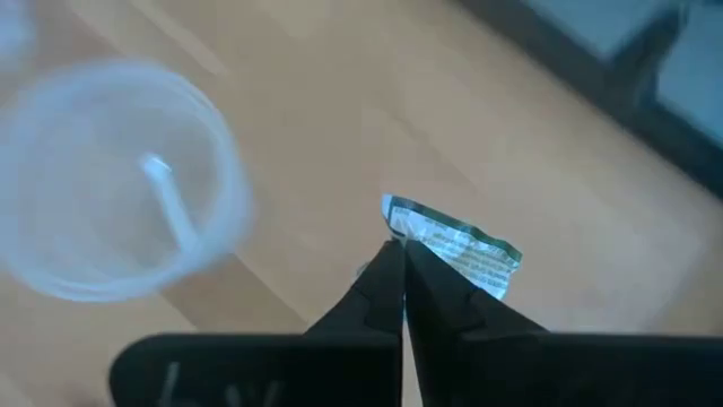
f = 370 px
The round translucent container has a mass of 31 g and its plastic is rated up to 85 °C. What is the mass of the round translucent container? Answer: 31 g
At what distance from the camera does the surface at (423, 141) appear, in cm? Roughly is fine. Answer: 26 cm
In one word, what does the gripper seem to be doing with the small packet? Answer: Grasping
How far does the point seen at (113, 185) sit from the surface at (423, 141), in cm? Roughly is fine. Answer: 22 cm
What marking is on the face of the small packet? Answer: Lines of small printed text
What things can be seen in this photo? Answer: A round translucent container with a pale stick-like item in it, a small packet, a dark gripper, a wooden surface and a dark-framed object in the corner.
